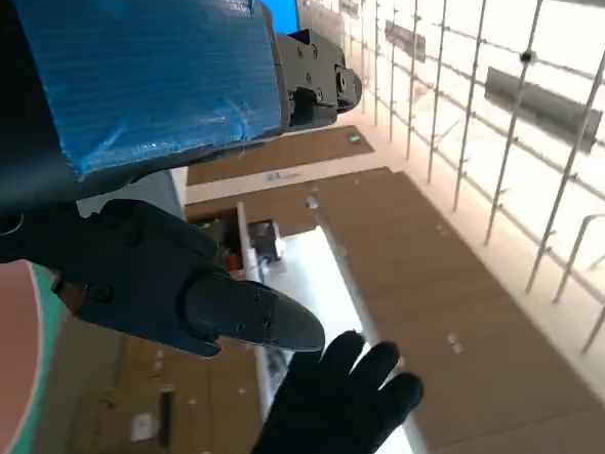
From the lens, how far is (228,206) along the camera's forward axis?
11.525 feet

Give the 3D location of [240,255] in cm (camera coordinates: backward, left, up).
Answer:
(-299.2, 46.3, -21.4)

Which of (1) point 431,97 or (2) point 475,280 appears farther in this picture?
(1) point 431,97

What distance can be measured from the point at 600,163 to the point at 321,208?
185.5cm

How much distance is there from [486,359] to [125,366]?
1900 millimetres

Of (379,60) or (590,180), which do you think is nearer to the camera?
(590,180)

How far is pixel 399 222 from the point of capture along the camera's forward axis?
306.2 cm

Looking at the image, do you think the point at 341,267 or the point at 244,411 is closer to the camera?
the point at 244,411

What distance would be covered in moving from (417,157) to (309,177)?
3.634 feet

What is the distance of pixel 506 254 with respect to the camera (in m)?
2.83

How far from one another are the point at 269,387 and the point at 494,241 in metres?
1.93

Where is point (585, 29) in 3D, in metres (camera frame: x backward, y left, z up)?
(-2.166, -1.513, 1.061)

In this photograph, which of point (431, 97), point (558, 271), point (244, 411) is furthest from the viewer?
point (431, 97)

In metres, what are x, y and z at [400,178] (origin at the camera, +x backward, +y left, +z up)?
(-3.574, -0.864, 0.426)

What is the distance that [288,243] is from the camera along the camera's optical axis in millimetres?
3161

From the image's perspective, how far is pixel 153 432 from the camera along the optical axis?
65.60 inches

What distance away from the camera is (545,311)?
2.45 m

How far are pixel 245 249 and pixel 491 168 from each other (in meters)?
1.98

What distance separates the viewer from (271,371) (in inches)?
86.77

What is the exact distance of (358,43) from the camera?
15.404 feet

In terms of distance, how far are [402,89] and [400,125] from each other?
0.36 meters

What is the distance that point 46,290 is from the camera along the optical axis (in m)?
0.50

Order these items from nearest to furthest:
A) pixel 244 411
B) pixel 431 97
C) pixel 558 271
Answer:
pixel 244 411, pixel 558 271, pixel 431 97
